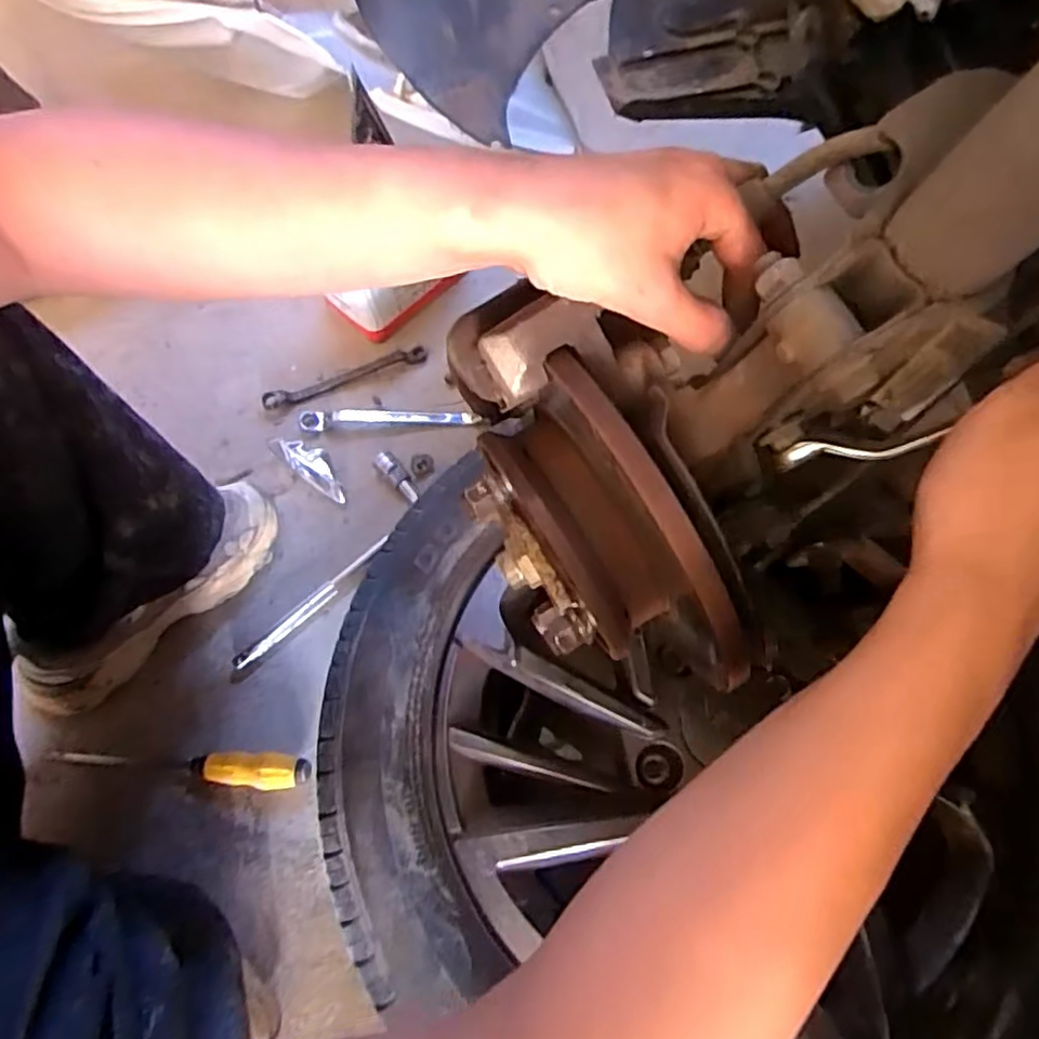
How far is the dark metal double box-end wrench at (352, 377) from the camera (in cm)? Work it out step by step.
Edge pixels: (262, 405), (427, 352)
Physical span parallel to the image plane ≈ 20.3 cm
Span in the image = sqrt((427 - 262)^2 + (405 - 352)^2) = 173 px
Focal length ≈ 690 px
Distance = focal length * physical span / span in the image = 690 * 20.3 / 173 = 81.0 cm
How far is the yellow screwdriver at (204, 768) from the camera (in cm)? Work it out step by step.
Edge pixels: (52, 761), (310, 763)
Physical span parallel to the image plane ≈ 23.7 cm
Span in the image = sqrt((310 - 52)^2 + (763 - 761)^2) = 258 px
Distance = focal length * physical span / span in the image = 690 * 23.7 / 258 = 63.4 cm
